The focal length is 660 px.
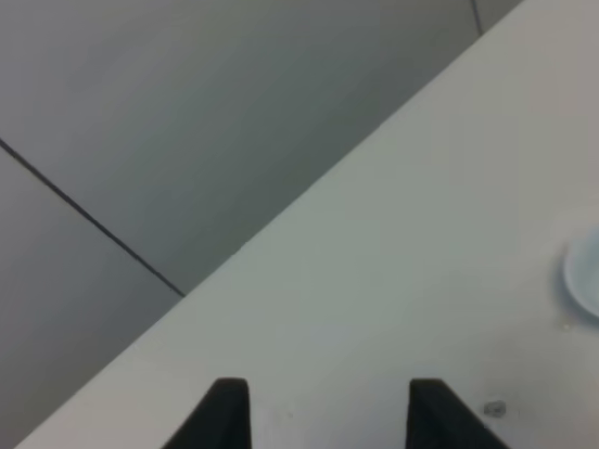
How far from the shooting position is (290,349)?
1.410ft

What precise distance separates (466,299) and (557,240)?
0.064 meters

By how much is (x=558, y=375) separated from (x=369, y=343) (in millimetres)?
110

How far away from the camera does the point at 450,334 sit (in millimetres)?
389

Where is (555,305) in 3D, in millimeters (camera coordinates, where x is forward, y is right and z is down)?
(372, 144, 46)

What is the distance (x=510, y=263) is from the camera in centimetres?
39.5

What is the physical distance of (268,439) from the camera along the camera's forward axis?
1.323 ft

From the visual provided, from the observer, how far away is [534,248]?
394mm

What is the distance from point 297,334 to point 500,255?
0.138m

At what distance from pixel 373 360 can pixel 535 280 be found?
107 mm

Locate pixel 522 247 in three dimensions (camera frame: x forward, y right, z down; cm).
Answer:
(39.7, 13.4, 1.4)

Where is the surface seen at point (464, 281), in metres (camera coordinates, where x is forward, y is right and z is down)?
(0.400, 0.101, 0.035)

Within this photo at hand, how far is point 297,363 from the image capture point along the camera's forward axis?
422 mm

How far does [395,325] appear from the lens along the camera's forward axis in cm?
40.8

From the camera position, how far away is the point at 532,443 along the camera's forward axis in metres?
0.348

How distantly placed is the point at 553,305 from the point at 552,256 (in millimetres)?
32

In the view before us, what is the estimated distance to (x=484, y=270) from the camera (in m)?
0.398
